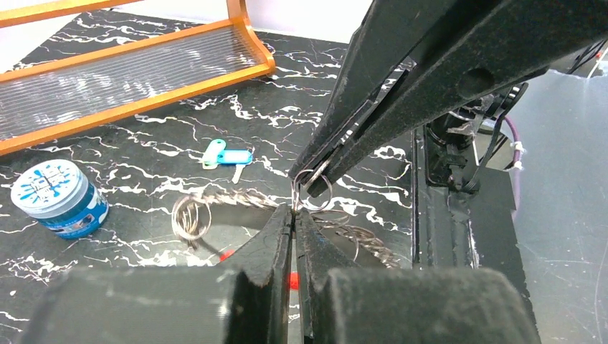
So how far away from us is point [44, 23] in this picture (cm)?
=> I'd say 61.2 centimetres.
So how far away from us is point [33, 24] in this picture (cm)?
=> I'd say 59.6 centimetres.
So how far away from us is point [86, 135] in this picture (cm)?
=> I'd say 45.3 centimetres.
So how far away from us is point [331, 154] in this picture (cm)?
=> I'd say 12.0 centimetres.
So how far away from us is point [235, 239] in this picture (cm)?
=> I'd say 36.4 centimetres.
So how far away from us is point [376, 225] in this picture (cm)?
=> I'd say 38.1 centimetres.
